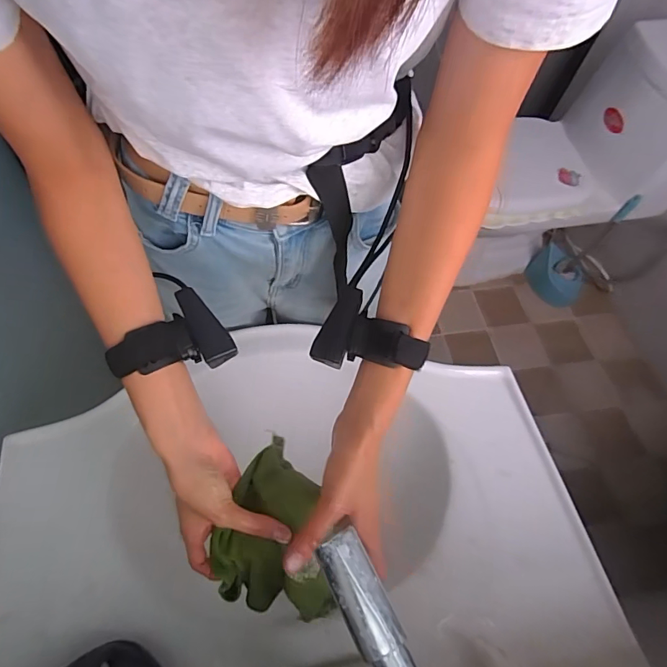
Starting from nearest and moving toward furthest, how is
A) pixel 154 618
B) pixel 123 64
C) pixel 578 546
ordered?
pixel 123 64 → pixel 154 618 → pixel 578 546

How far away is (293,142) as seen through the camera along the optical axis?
0.878 feet

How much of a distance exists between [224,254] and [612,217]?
1291 millimetres

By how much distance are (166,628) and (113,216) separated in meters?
0.38

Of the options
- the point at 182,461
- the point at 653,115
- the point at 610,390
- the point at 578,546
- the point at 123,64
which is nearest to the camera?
the point at 123,64

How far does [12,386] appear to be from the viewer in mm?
525

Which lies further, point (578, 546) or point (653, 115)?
point (653, 115)

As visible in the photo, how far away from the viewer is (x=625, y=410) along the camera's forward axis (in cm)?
146.1

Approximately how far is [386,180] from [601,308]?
146.5 centimetres

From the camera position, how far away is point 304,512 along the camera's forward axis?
0.37 m

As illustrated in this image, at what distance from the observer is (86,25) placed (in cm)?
18.4

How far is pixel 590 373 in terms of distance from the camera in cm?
155.3

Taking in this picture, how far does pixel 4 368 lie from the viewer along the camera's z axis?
0.52 meters

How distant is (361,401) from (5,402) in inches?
17.45

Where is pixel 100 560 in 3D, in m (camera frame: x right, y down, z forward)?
(-0.237, 0.229, 0.436)

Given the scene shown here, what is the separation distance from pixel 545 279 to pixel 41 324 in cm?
146.8

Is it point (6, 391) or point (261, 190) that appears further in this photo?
point (6, 391)

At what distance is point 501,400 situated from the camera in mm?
572

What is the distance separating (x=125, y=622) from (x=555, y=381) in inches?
59.33

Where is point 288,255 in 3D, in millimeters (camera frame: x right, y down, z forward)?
(-46, -76, 433)

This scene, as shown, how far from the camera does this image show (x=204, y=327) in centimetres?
37.7

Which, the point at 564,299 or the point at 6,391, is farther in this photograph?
the point at 564,299

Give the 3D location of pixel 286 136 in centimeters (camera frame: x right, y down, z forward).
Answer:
(-2.8, -11.6, 26.0)
